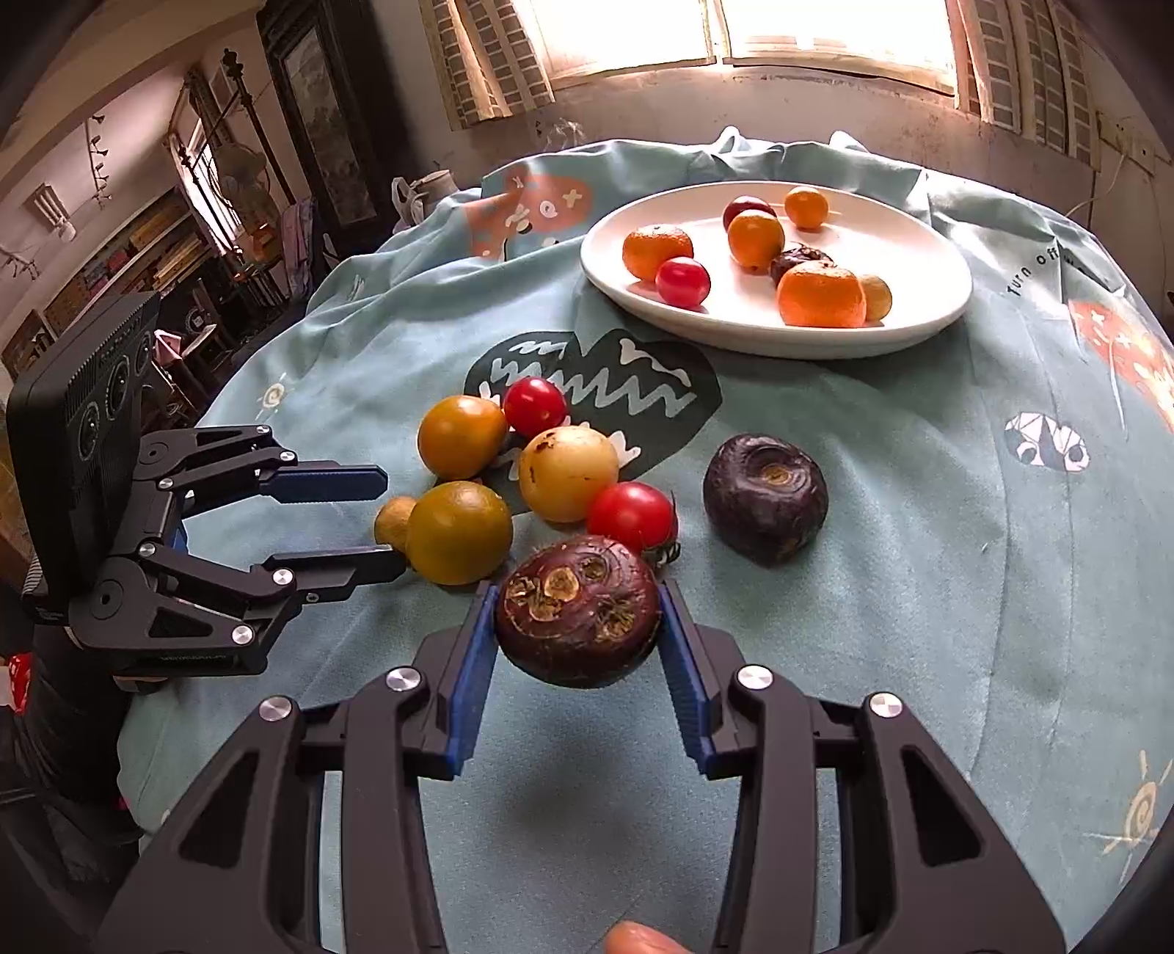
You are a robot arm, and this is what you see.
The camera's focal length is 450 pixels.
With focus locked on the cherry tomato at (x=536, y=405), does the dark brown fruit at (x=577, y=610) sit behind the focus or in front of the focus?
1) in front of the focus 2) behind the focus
1
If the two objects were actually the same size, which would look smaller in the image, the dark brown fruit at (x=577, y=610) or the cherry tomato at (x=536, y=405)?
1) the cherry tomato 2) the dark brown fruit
1
